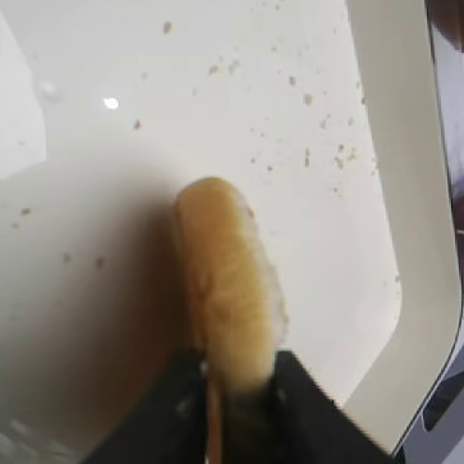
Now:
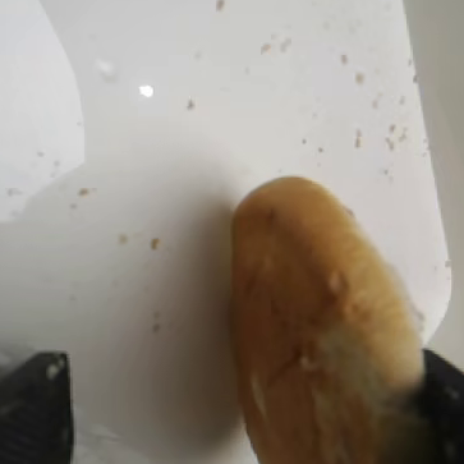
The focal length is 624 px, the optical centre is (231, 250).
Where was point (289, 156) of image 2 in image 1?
[238, 175]
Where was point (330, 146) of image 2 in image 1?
[279, 165]
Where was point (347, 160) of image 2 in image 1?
[296, 178]
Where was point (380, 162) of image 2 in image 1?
[329, 181]
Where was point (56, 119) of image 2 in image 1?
out of view
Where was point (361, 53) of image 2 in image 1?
[309, 74]
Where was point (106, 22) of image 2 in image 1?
[50, 42]
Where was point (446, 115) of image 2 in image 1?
[393, 135]
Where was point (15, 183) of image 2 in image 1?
out of view
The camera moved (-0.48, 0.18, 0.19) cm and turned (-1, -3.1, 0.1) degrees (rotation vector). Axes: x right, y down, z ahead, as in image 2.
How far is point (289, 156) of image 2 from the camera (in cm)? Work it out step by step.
Same point in image 1: (238, 175)
Lens distortion: small
With the camera's turn undone = (238, 175) rotated by (1, 3.1, -0.1) degrees = (272, 164)
Disparity in x = 272 - 289 = -17 px
Pixels from centre = 272 - 231 = 41 px
Depth = (focal length * move right - pixels from centre * move ahead) / disparity = (624 * (-0.48) - 41 * 0.19) / (-17) = (-299.52 - 7.79) / (-17) = -307.31 / (-17) = 18.1 cm
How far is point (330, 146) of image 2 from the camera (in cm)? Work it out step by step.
Same point in image 1: (279, 165)
Lens distortion: small
With the camera's turn undone = (279, 165) rotated by (1, 3.1, -0.1) degrees = (313, 153)
Disparity in x = 313 - 330 = -17 px
Pixels from centre = 313 - 231 = 82 px
Depth = (focal length * move right - pixels from centre * move ahead) / disparity = (624 * (-0.48) - 82 * 0.19) / (-17) = (-299.52 - 15.58) / (-17) = -315.1 / (-17) = 18.5 cm
